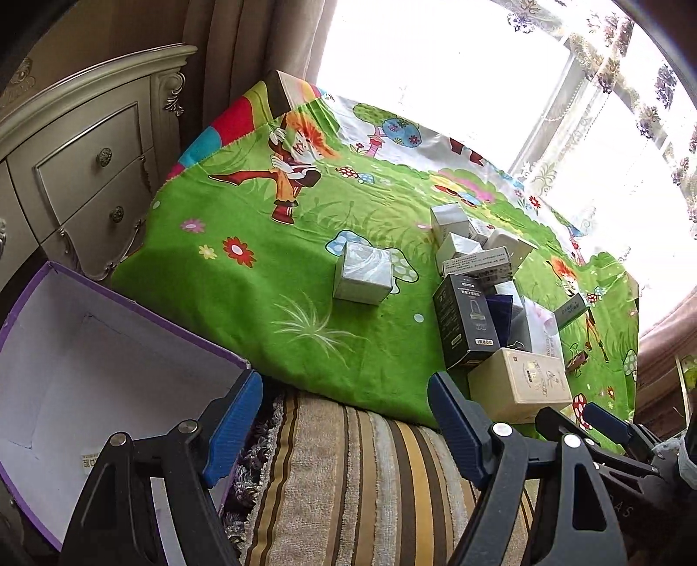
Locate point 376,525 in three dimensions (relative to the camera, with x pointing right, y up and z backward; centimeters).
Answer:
(1.7, -11.4, -10.0)

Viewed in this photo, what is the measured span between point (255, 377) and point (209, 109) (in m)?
0.527

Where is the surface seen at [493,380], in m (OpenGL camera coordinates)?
(0.121, -0.065, -0.186)

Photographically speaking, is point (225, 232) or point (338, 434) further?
point (225, 232)

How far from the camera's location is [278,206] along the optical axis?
0.296 m

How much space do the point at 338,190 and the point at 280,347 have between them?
0.250 metres

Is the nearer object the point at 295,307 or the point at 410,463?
the point at 410,463

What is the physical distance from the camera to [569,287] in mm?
410

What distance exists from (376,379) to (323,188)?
10.47 inches

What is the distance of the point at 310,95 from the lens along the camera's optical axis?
15.84 inches

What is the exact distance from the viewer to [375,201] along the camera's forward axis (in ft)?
1.179

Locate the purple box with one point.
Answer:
(109,331)

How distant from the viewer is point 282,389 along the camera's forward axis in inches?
7.90

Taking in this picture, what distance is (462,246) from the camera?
0.906ft

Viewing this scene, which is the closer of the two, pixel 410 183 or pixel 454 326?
pixel 454 326

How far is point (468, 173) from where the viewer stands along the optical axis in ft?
1.768

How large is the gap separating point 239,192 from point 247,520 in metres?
0.296

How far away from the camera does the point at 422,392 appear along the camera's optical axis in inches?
7.92
